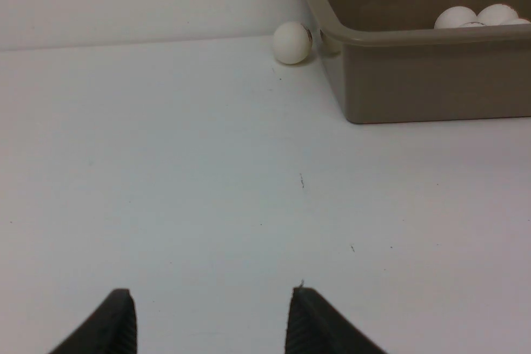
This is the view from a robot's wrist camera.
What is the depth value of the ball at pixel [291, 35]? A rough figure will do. Its depth is about 49 cm.
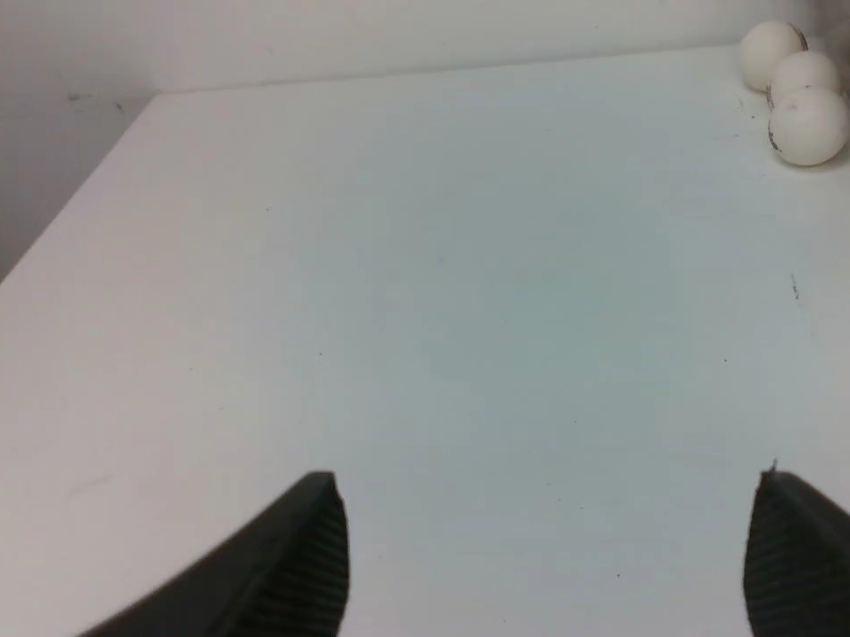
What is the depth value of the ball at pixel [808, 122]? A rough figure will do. Its depth is about 40 cm.
